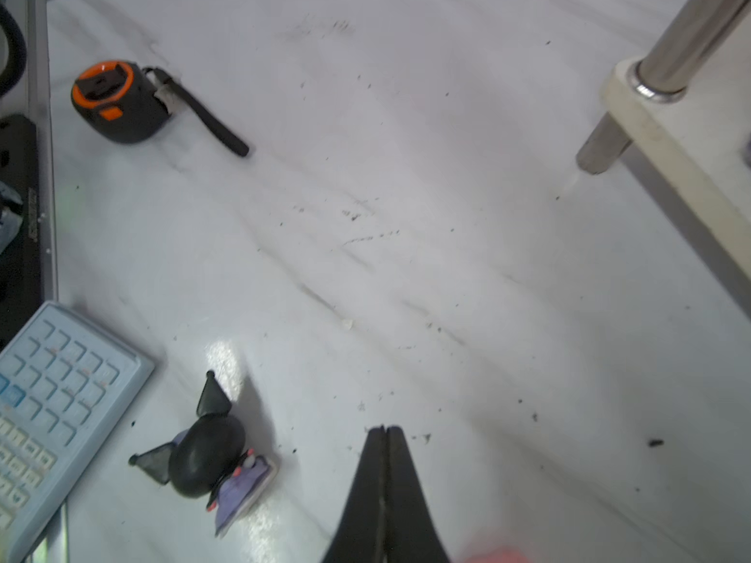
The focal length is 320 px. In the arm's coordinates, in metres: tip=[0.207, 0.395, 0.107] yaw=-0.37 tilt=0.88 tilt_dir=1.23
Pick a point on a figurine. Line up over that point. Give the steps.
Figurine: pixel (209, 463)
Where the gripper would land: (384, 428)
Gap right in the picture: about -0.083 m
Gap up in the picture: about -0.013 m
Picture right, in the arm's axes = (cos(yaw), sin(yaw)) = (cos(-0.37), sin(-0.37)) = (0.932, -0.362)
Picture up, in the arm's axes = (-sin(yaw), cos(yaw)) = (0.362, 0.932)
Move = gap right * picture right + gap up * picture up = -0.083 * (0.932, -0.362) + (-0.013) * (0.362, 0.932) = (-0.082, 0.018) m
Target = tip + move = (0.207, 0.395) + (-0.082, 0.018) = (0.125, 0.413) m
Distance to move = sqrt((-0.082)^2 + 0.018^2) = 0.084 m
Lined up before moving (within 0.02 m)? 0.084 >= 0.02, so no
